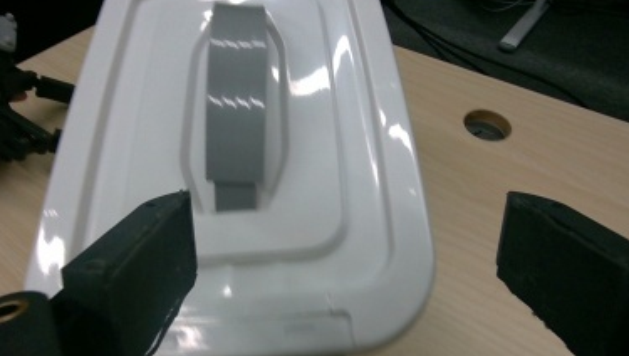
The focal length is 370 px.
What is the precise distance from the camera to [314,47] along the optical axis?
0.225 meters

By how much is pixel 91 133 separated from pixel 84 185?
0.031m

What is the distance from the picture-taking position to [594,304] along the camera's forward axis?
0.220 ft

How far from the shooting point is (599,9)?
70.04 inches

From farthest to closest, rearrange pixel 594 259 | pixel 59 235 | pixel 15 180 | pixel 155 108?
pixel 15 180
pixel 155 108
pixel 59 235
pixel 594 259

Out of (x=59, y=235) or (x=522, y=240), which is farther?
(x=59, y=235)

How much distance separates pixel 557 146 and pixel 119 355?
42.3 cm

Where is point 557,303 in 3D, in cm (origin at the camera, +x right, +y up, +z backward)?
(5.2, -2.6, -7.6)

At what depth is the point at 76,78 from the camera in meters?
0.459

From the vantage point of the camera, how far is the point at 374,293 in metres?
0.151

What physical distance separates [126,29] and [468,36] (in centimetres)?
172.4

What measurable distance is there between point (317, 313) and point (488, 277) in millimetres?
193

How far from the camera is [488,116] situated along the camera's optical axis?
40.8 cm

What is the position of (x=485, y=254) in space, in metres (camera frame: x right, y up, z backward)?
(0.140, -0.063, -0.297)

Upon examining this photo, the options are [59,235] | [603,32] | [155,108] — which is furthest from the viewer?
[603,32]

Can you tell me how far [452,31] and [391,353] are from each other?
173.3 cm

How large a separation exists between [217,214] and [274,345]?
0.222ft

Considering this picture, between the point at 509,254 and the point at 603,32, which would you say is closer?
the point at 509,254

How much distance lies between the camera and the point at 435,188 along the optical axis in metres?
0.340

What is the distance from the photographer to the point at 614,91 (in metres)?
1.399

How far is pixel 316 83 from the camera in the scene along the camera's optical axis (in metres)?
0.213

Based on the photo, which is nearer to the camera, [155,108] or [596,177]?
[155,108]

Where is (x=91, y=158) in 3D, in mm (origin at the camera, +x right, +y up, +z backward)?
(-114, 10, -186)
